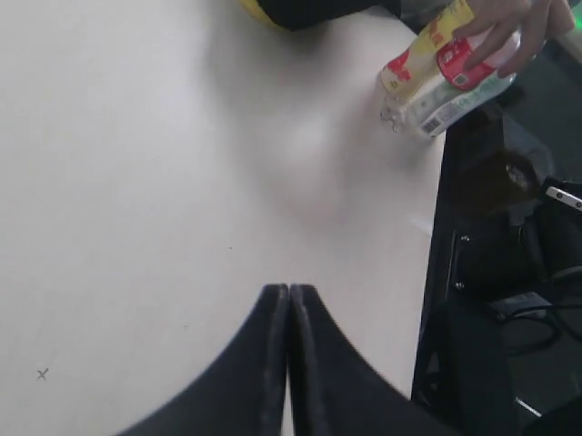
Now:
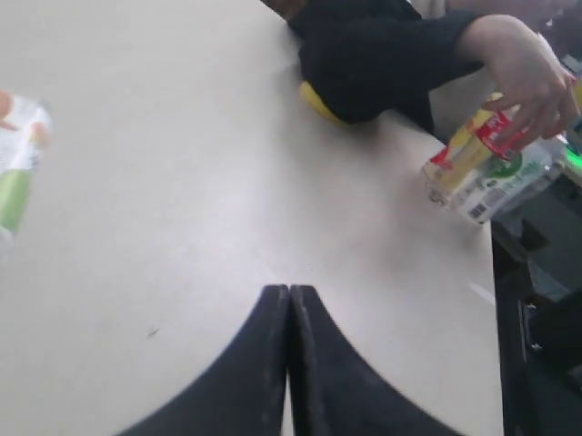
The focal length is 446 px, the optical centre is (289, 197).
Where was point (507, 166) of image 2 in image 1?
[465, 85]
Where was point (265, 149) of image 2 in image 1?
[180, 89]
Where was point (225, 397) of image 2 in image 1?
on the gripper
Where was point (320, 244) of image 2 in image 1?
[242, 208]
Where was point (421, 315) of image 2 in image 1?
[348, 267]
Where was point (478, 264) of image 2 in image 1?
[422, 189]
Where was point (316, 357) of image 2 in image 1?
on the gripper
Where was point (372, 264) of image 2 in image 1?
[300, 219]
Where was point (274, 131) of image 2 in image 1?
[193, 58]
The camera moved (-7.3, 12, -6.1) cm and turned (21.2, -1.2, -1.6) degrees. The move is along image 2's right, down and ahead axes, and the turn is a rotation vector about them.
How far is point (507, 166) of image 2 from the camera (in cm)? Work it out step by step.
In image 1: (465, 85)
Lens distortion: small
With the camera's turn undone = (465, 85) rotated by (-21.2, 1.2, 1.6) degrees = (473, 257)
Shift in y = 257 - 166 = 91 px
Pixels from centre = 257 - 197 = 60 px
Depth = (focal length * move down - pixels from centre * move ahead) / shift = (446 * 12 - 60 * (-6.1)) / 91 = (5352 - (-366)) / 91 = 5718 / 91 = 62.8 cm
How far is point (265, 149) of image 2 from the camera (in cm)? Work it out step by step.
In image 1: (180, 89)
Lens distortion: small
With the camera's turn undone = (180, 89) rotated by (-21.2, 1.2, 1.6) degrees = (193, 254)
Shift in y = 254 - 149 = 105 px
Pixels from centre = 254 - 197 = 57 px
Depth = (focal length * move down - pixels from centre * move ahead) / shift = (446 * 12 - 57 * (-6.1)) / 105 = (5352 - (-347.7)) / 105 = 5699.7 / 105 = 54.3 cm
